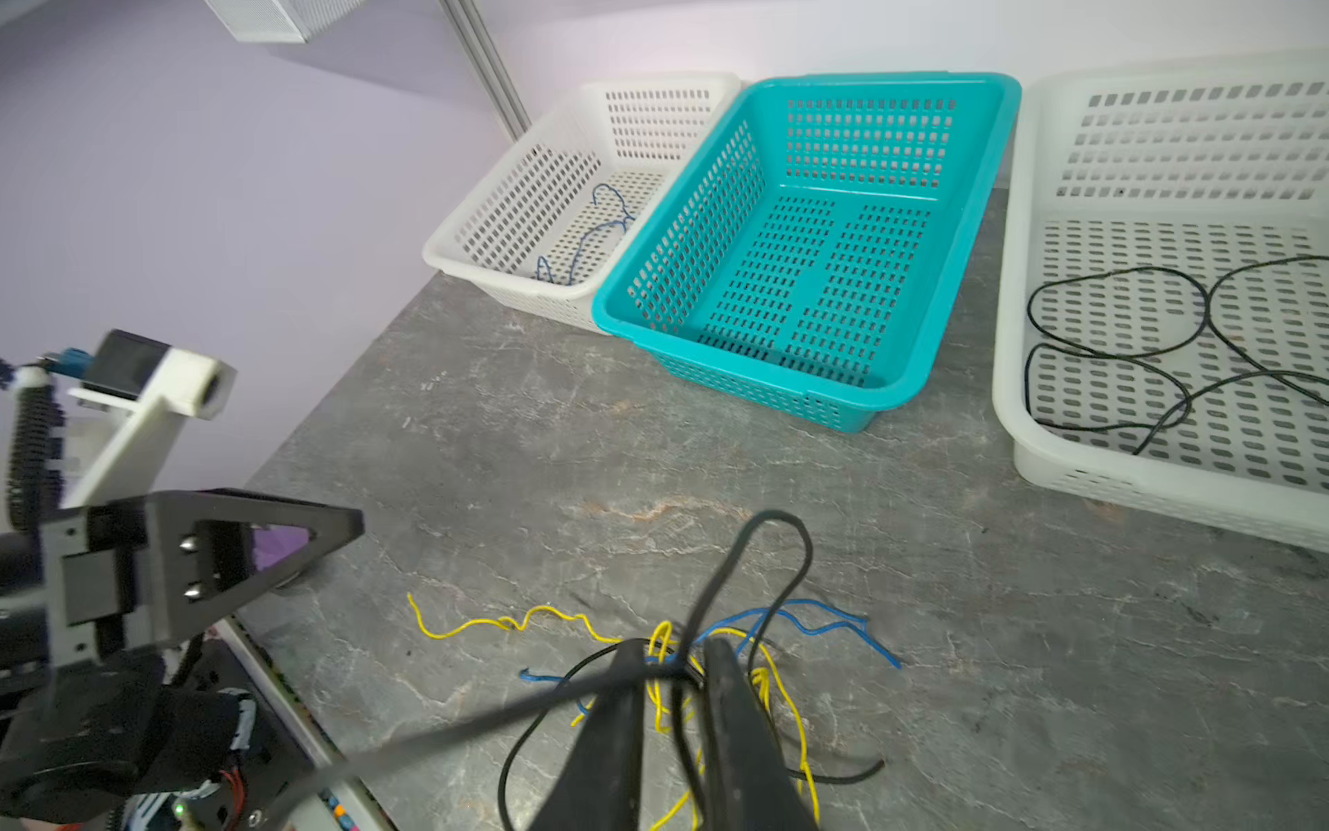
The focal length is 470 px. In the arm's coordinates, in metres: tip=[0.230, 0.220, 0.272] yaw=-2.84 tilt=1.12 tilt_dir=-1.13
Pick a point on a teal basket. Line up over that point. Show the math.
Teal basket: pixel (782, 284)
Spot straight below the gripper: (666, 665)
Gap right in the picture ≈ 0.055 m
Gap up in the picture ≈ 0.365 m
Picture right, in the arm's axes = (cos(yaw), sin(yaw)) = (cos(-2.84), sin(-2.84)) = (-0.955, -0.297)
Picture up, in the arm's axes = (-sin(yaw), cos(yaw)) = (0.297, -0.955)
Move = gap right × picture right + gap up × picture up = 0.055 × (-0.955, -0.297) + 0.365 × (0.297, -0.955) = (0.056, -0.365) m
Goal = tip + move = (0.230, 0.220) + (0.056, -0.365) = (0.286, -0.145) m
Length of the move = √(0.056² + (-0.365)²) = 0.369 m
Lined up before moving (within 0.02 m)? 0.369 ≥ 0.02, so no
